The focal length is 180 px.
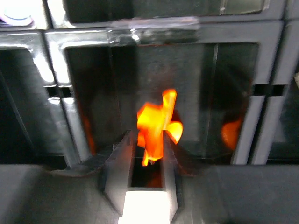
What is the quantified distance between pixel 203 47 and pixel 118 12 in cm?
8.2

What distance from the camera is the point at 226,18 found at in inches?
3.51

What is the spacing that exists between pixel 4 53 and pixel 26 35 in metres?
0.120

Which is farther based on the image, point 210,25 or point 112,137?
point 112,137

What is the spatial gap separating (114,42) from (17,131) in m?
0.191

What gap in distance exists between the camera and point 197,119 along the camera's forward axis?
20.0 cm

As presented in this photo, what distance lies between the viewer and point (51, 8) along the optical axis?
0.095 metres

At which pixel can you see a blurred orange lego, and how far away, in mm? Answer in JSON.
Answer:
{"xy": [156, 121], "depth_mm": 150}

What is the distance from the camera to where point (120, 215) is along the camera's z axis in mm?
110

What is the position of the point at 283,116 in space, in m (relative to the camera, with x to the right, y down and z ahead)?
(0.140, 0.006, 0.194)

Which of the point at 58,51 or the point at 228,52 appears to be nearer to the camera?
the point at 58,51

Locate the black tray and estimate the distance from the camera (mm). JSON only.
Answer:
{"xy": [163, 25], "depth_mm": 91}

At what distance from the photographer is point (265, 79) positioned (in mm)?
97

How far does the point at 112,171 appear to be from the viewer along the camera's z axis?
90 mm

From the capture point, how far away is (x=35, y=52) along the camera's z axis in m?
0.100

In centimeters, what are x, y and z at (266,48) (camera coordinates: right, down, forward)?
(5.7, -3.1, 9.1)

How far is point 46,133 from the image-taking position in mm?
224

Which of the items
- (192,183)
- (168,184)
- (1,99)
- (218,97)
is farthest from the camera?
(1,99)
